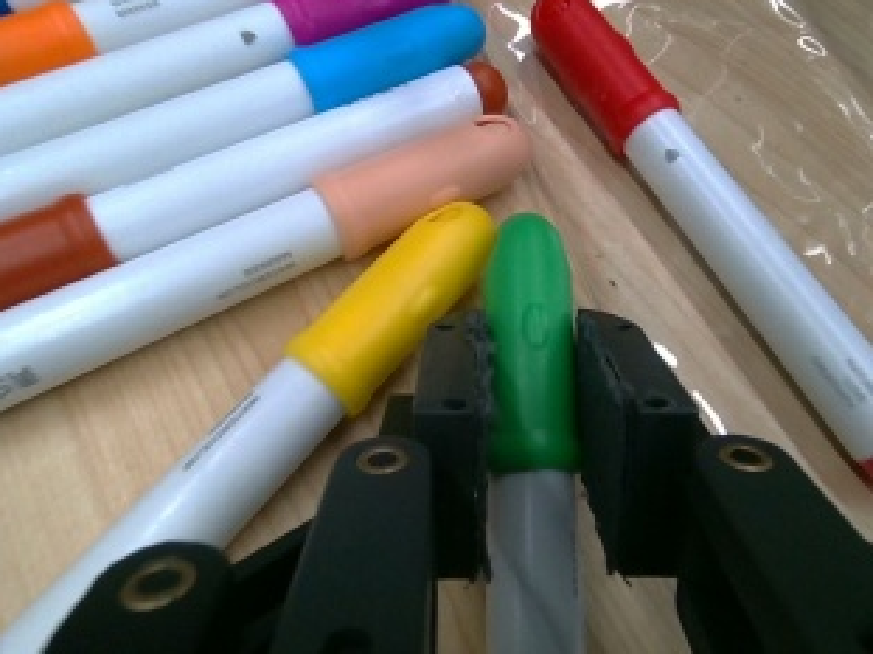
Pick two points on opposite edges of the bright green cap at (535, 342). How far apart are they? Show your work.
True size ≈ 1.1 cm
Edge pixels: (494, 344), (569, 341)
Size in pixels = √((569 - 494)² + (344 - 341)²) = 75 px
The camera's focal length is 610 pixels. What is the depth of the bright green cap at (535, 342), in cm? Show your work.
Depth = focal length × true size / size in pixels = 610 × 1.1 / 75 = 8.9 cm
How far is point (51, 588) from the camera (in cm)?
7.1
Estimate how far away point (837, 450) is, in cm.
12.1
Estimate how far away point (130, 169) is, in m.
0.115
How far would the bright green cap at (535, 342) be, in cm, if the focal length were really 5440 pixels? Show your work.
Depth = focal length × true size / size in pixels = 5440 × 1.1 / 75 = 79.8 cm
